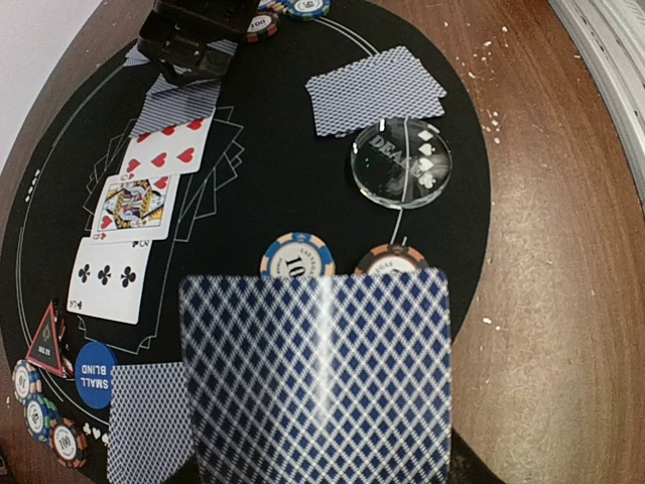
Which sits further from the lens, the surface at [203, 358] or the surface at [570, 366]?
The surface at [570, 366].
Can you tell if the surface at [438, 48] is closer to the camera than the surface at [62, 105]? True or false?
True.
Does the surface at [188, 30] appear deeper in the image than the surface at [431, 321]? True or false?
True.
Depth reading at the surface at [379, 344]? No need to be exact. Write numbers in words.
Sixty-five millimetres.
How far apart are the surface at [431, 321] and the surface at [438, 48] in real space, point to point? No need to be exact. Write numbers in words.
Two hundred forty-five millimetres.
